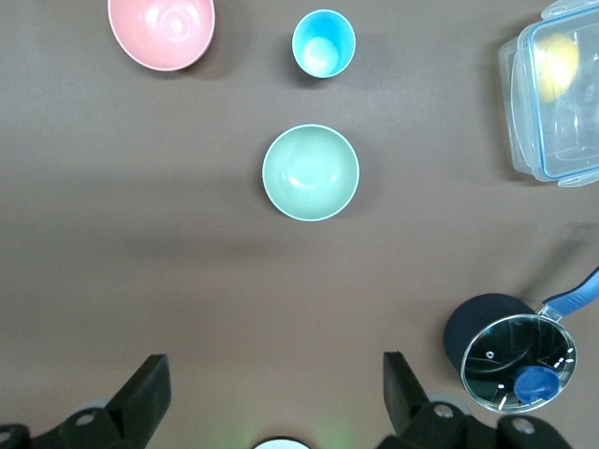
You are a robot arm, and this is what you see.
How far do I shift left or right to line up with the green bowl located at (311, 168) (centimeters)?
2.9 centimeters right, approximately.
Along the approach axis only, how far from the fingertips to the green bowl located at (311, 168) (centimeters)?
Still 40.5 centimeters.
